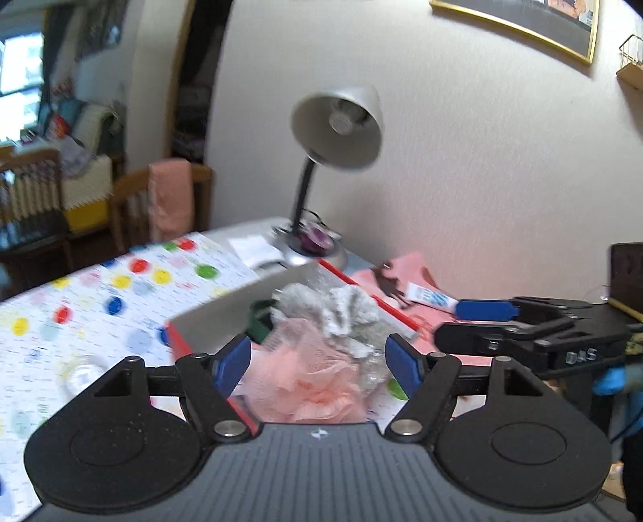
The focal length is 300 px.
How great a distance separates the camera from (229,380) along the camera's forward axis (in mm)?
105

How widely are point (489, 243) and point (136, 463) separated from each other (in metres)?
0.681

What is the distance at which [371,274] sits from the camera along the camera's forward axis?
2.021 feet

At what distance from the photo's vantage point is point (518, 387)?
7.3 centimetres

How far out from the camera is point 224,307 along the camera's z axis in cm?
37.4

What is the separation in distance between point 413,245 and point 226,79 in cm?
81.8

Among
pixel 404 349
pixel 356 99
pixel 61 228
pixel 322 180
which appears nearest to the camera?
pixel 404 349

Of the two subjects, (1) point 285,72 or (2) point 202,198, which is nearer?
(1) point 285,72

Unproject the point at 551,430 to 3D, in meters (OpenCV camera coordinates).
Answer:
(0.051, 0.036, 0.043)

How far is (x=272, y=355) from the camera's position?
0.273 meters

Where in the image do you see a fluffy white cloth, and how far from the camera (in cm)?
(338, 309), 27.7 cm

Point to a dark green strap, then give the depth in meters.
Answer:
(256, 321), 0.343 meters

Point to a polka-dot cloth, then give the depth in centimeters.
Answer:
(100, 297), 42.2 centimeters

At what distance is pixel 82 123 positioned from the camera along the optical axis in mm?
1441

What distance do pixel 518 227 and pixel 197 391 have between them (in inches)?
25.65

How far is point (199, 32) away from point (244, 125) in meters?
3.101

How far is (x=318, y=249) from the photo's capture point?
61.6 cm

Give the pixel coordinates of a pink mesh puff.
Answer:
[309, 377]

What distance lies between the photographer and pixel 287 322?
29.0 cm

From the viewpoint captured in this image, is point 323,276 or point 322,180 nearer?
point 323,276

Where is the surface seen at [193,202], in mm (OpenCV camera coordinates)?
(-484, -246, 1079)

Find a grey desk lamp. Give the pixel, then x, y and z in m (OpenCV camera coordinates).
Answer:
(338, 128), at (0.029, -0.202, 0.411)

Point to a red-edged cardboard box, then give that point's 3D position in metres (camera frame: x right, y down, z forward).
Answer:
(192,321), at (-0.153, 0.068, 0.339)
